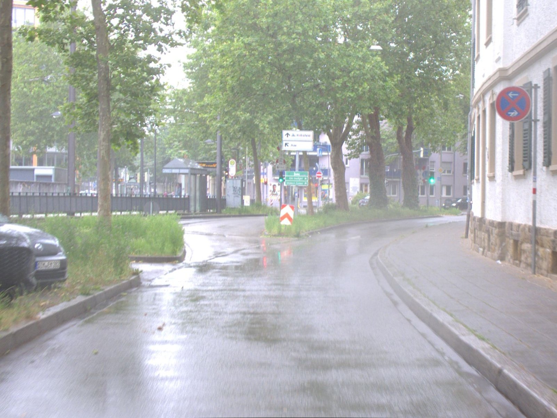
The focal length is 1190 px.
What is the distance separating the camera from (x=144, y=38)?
1209 inches

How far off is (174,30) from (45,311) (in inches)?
745

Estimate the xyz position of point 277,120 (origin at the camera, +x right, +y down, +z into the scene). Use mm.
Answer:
(-17, -4073, 55516)

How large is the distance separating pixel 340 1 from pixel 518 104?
3494 centimetres

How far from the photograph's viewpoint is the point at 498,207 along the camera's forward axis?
85.9ft

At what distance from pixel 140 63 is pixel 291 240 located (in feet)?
71.3

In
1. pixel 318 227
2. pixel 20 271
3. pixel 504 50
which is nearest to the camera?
pixel 20 271

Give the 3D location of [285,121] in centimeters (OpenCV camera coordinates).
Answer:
(34, -411, 5606)

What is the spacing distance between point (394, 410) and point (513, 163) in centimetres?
1640

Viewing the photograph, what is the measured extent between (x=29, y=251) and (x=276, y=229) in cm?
3420

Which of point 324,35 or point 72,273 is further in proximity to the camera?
point 324,35

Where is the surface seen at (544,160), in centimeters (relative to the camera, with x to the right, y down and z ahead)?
(438, -79, 1964)

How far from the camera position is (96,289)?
15899 millimetres

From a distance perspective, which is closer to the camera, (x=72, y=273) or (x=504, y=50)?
(x=72, y=273)

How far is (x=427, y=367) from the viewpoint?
32.1 ft

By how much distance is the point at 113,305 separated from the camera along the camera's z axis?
15.2m

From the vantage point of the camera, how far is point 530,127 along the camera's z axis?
22638 mm

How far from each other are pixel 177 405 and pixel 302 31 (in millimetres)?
47493

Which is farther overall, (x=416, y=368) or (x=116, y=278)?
(x=116, y=278)

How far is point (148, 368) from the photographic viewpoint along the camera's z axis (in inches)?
367

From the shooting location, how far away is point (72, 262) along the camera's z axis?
16971 millimetres

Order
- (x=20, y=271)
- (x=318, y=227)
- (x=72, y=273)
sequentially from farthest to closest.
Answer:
(x=318, y=227), (x=72, y=273), (x=20, y=271)

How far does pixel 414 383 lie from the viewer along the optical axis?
8914 millimetres
